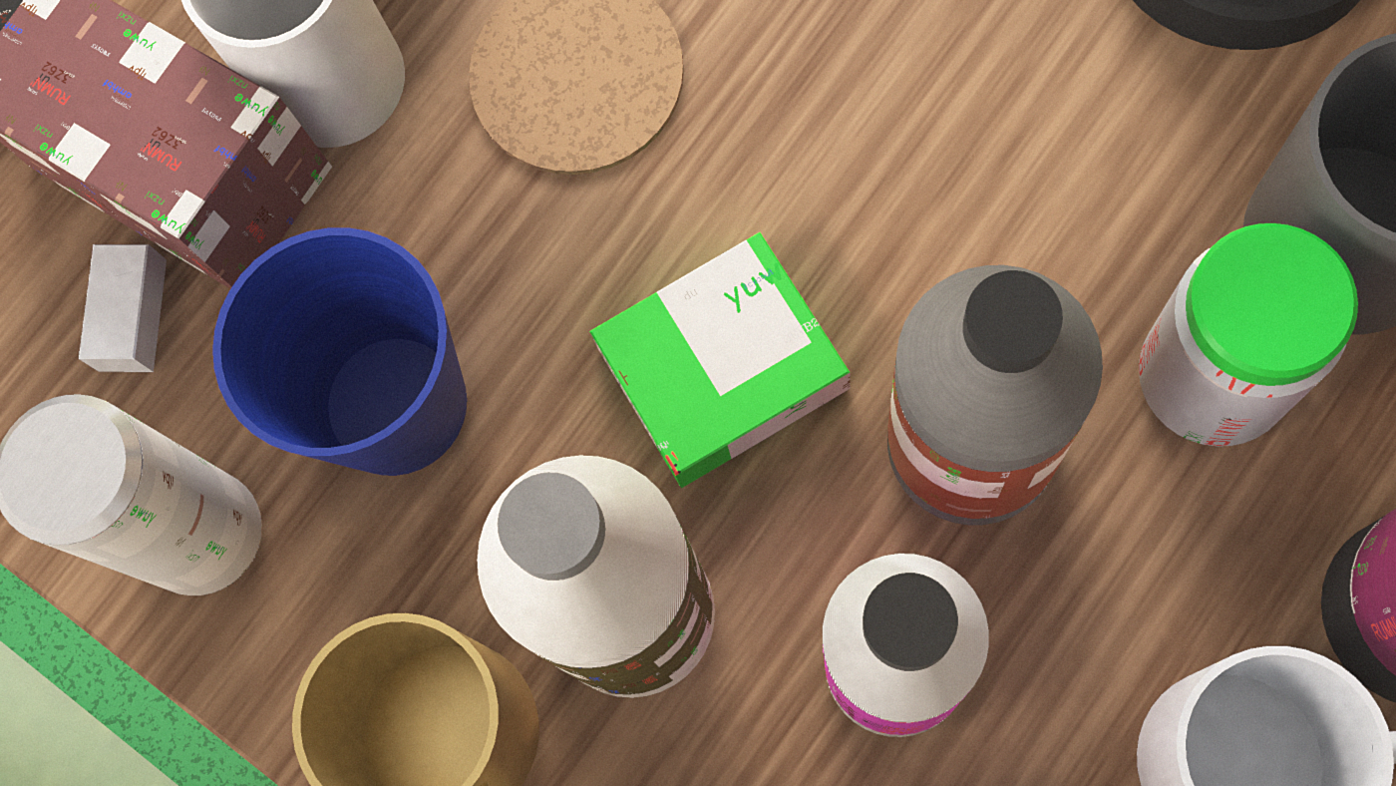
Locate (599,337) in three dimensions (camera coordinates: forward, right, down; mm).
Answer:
(690, -40, -23)

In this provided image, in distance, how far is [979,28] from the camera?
741mm

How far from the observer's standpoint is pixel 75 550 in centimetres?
59.0

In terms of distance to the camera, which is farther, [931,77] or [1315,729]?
[931,77]

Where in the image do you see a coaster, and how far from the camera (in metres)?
[575,81], 0.745 metres

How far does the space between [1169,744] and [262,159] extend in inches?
16.45

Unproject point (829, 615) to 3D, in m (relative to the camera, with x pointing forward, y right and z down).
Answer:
(0.579, 0.045, 0.076)

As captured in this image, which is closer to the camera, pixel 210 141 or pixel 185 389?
pixel 210 141

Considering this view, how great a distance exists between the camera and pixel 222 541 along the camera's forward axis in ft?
2.183

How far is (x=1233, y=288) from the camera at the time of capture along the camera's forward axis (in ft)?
1.954

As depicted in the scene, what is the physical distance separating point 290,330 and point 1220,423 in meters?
0.364

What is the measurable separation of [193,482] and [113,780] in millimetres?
852

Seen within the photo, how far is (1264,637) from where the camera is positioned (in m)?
0.665

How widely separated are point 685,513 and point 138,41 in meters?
0.294

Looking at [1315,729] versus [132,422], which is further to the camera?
[1315,729]

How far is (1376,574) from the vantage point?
1.959ft

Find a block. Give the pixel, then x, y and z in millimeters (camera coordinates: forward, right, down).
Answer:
(123,308), at (716, -243, -36)

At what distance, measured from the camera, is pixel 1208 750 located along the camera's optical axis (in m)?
0.652

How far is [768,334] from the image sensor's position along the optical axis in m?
0.685
